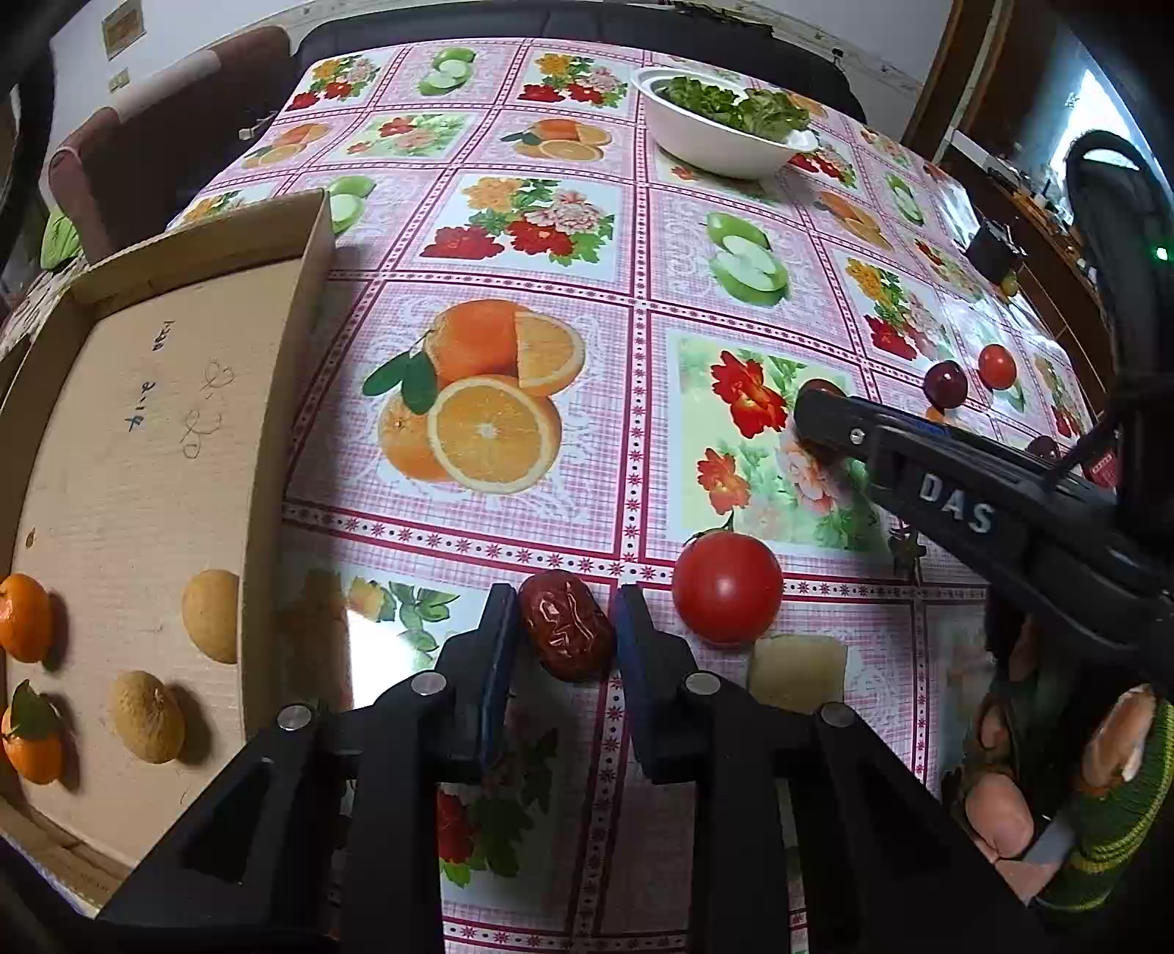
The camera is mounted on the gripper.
Is the wrinkled red date small enough across to fit between gripper fingers set to 10mm? -> No
Could you work out how the red tomato near [727, 577] must move to reach the wrinkled red date near [572, 637], in terms of the camera's left/right, up/down and forward/back? (in millimetres) No need to be exact. Use signs: + is right and down and forward. -> [-40, 15, 1]
